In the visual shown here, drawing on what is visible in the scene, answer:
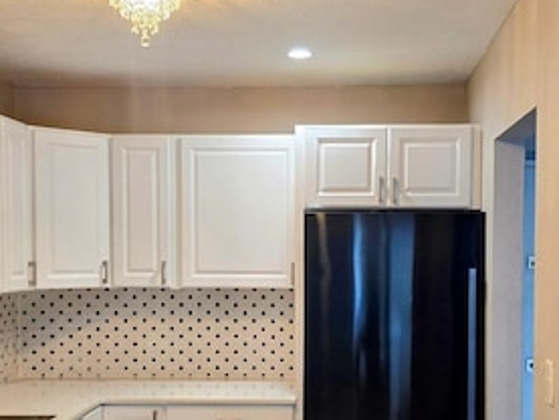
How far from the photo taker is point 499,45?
2884mm

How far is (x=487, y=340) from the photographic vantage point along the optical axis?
3048mm

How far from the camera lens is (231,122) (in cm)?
401

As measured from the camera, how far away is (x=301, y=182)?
132 inches

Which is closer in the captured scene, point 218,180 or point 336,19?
point 336,19

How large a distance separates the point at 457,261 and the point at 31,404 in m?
1.98

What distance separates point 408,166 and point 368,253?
446 millimetres

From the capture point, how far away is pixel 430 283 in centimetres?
313

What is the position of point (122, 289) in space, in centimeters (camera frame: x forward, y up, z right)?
(398, -44, -85)

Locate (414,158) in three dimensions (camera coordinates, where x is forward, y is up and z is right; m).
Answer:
(3.32, 0.22, 0.61)

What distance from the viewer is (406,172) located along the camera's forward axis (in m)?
3.31

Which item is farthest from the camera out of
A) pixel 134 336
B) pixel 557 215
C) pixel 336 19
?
pixel 134 336

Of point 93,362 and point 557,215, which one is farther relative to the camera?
point 93,362

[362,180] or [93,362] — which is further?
[93,362]

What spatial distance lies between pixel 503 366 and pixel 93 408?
181 cm

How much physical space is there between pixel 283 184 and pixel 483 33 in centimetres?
120

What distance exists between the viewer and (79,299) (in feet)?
13.1

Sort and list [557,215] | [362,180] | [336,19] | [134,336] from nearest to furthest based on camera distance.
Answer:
1. [557,215]
2. [336,19]
3. [362,180]
4. [134,336]

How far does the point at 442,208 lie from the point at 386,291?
453 mm

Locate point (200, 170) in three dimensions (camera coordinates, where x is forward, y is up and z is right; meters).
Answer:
(3.69, 0.19, -0.38)

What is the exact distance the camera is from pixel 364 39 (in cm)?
307

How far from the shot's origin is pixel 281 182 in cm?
366

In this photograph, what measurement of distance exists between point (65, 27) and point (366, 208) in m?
1.44
